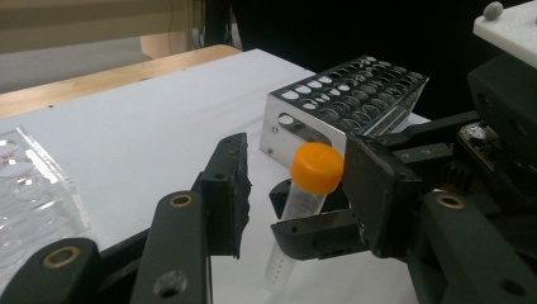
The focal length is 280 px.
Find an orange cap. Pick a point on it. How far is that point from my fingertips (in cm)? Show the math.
Where the fingertips would meet: at (292, 156), depth: about 11.2 cm
Orange cap: at (318, 161), depth: about 9.7 cm
Ahead = object depth - fingertip depth = 9.7 - 11.2 = -1.5 cm
Right of the fingertips: about 0.8 cm
Down from the fingertips: about 0.1 cm
Straight-line distance = sqrt(ahead^2 + right^2 + down^2) = sqrt((-1.5)^2 + 0.8^2 + 0.1^2) = 1.7 cm
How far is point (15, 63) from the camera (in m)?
1.731
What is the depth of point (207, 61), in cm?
55.4
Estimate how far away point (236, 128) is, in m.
0.354
